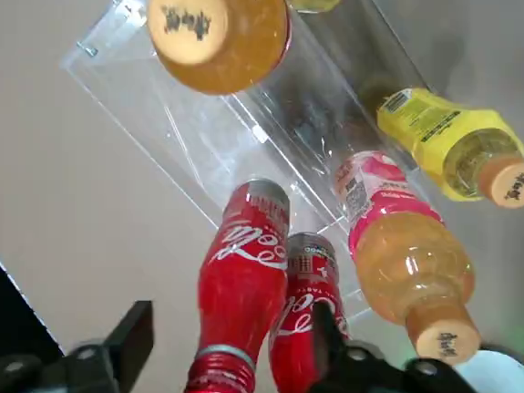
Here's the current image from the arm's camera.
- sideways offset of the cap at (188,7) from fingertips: 13 mm to the left
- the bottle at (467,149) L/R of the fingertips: right
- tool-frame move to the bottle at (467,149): 151 mm to the right, 74 mm up and 93 mm forward
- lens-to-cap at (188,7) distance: 117 mm
